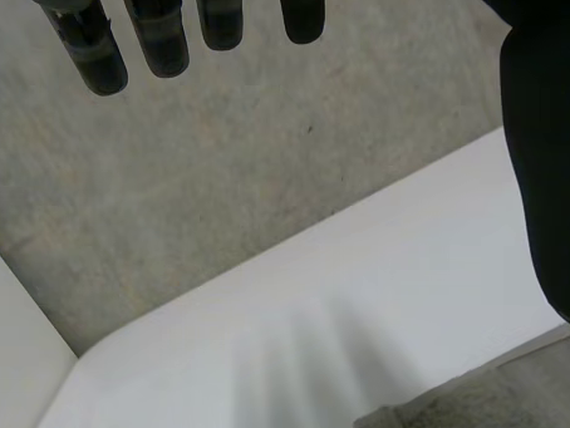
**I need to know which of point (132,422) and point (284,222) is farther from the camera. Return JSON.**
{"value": "point (284,222)"}

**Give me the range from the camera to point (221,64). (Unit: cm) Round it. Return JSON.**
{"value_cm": 53}

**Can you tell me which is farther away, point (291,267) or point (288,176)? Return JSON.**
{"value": "point (288,176)"}

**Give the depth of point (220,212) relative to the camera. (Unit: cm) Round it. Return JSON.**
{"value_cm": 57}

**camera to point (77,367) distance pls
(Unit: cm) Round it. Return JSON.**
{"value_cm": 53}

